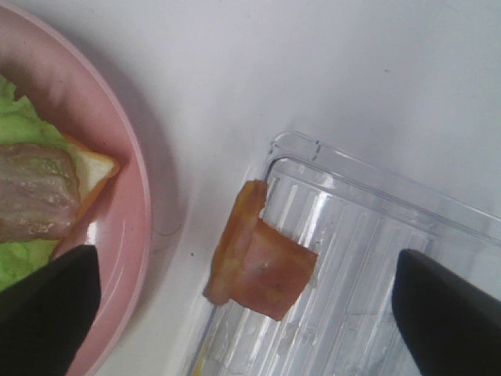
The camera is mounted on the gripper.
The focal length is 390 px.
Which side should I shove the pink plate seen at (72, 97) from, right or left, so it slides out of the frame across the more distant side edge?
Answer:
left
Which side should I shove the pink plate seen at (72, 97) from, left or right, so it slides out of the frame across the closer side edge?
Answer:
right
